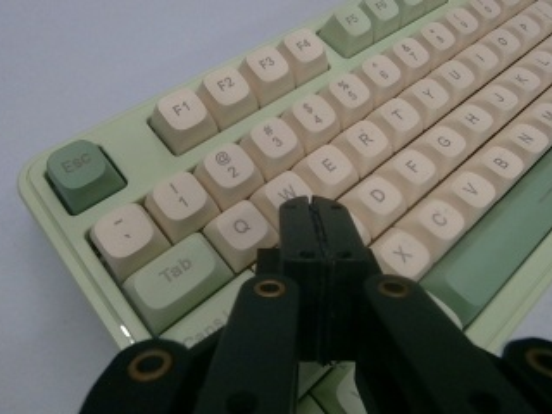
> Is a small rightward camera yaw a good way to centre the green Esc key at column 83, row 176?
no
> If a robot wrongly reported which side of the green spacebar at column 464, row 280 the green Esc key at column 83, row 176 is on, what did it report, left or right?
right
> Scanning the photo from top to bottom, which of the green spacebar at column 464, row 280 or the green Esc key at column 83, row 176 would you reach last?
the green spacebar
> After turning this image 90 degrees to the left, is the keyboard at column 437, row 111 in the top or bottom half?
top
